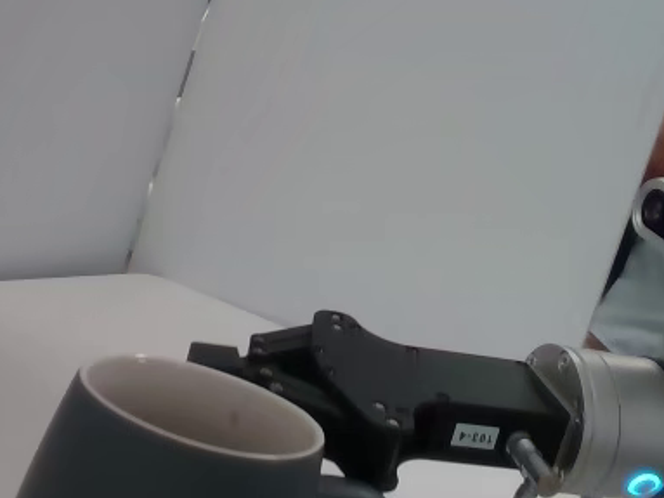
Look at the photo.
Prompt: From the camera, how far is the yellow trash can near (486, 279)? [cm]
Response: I can't tell, because I don't see any yellow trash can.

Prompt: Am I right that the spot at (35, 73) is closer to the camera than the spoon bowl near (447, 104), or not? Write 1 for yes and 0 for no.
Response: I can't answer that: there isn't a spoon bowl in the photo.

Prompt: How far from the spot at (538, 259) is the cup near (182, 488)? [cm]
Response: 60.0 cm

